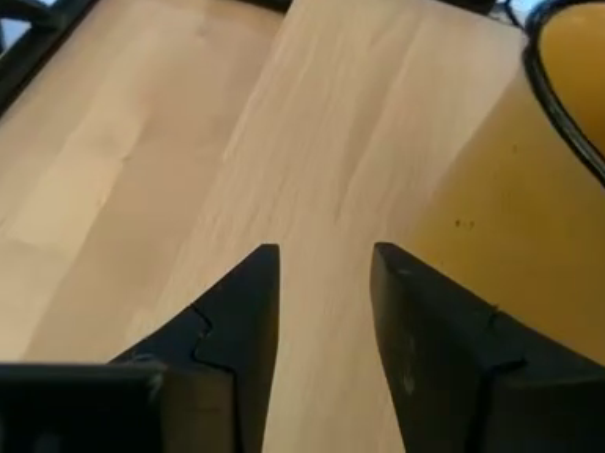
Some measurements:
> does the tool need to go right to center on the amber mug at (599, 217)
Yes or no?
yes
